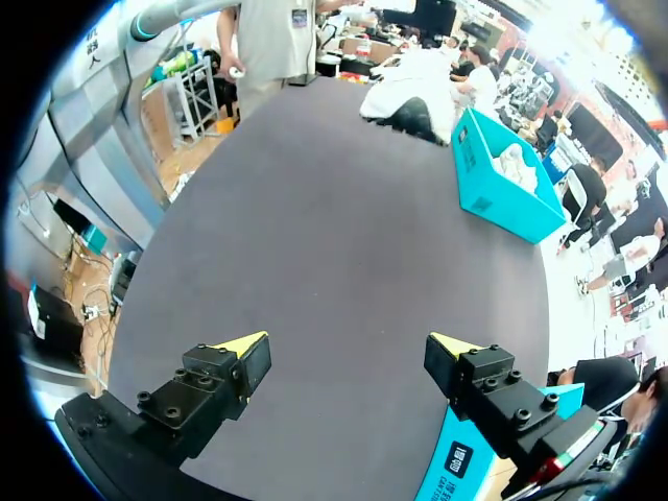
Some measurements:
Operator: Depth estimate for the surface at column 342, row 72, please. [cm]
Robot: 158.4
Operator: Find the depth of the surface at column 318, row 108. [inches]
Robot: 22.8
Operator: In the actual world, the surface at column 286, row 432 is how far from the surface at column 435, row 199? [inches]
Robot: 21.3
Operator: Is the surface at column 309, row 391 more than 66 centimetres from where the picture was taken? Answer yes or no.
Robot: no
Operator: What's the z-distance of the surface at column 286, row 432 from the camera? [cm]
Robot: 23.9
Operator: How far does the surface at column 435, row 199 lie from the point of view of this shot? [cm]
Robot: 47.0
